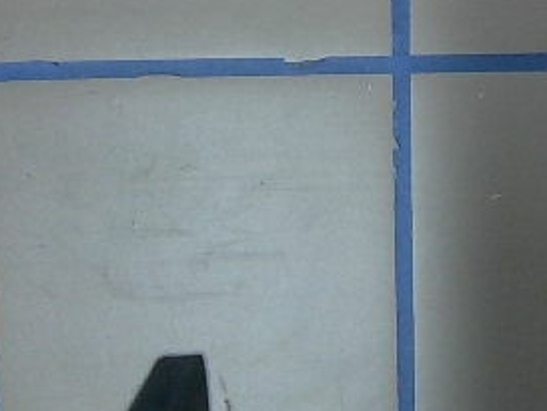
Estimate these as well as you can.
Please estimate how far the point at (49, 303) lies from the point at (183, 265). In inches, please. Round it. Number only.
3

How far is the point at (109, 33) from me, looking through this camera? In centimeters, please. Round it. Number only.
51

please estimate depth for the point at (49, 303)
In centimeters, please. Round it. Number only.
54

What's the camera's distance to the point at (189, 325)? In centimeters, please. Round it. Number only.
53

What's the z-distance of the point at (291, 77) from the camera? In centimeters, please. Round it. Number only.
50

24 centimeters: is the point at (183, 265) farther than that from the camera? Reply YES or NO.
YES.

